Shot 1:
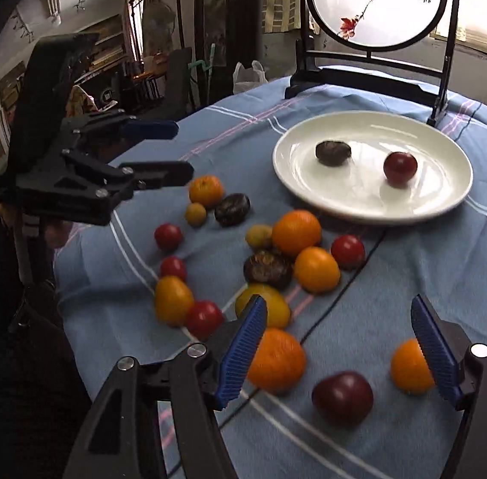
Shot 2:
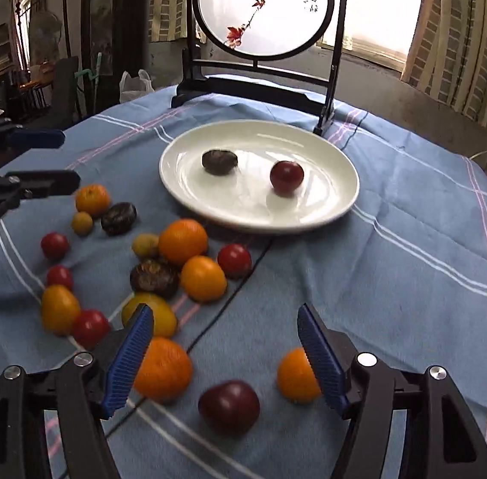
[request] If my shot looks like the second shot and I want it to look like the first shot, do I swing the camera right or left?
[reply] left
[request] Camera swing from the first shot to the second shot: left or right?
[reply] right
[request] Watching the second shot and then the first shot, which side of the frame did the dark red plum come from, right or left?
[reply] left
